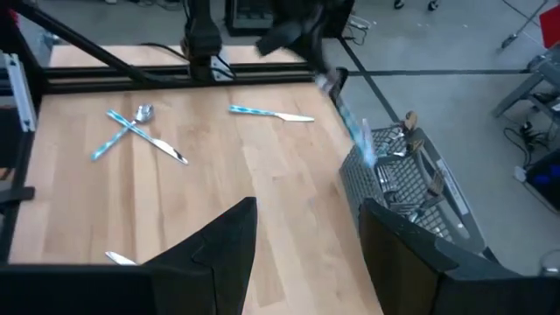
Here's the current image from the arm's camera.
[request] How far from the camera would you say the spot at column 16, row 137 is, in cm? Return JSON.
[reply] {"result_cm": 58.3}
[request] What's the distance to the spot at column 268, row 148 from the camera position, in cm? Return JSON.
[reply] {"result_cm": 69.4}
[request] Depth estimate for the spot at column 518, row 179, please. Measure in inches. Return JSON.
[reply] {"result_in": 80.9}
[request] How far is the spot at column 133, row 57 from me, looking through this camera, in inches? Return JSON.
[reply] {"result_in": 31.0}
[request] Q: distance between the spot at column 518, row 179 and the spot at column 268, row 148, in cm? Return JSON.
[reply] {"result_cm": 223.5}
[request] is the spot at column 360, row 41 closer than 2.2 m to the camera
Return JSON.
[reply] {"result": false}
